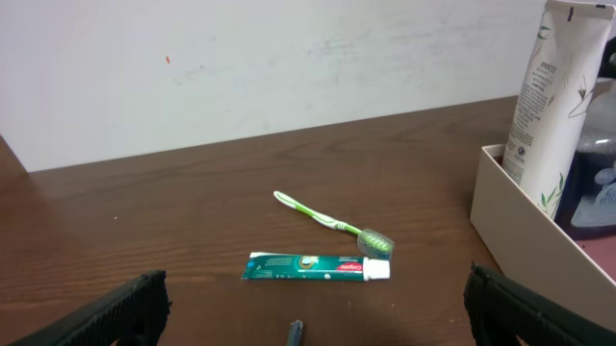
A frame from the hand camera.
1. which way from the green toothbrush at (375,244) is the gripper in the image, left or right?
Left
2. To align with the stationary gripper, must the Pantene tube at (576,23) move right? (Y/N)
N
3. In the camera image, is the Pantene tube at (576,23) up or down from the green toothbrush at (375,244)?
Up
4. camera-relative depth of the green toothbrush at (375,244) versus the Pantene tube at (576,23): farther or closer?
Farther
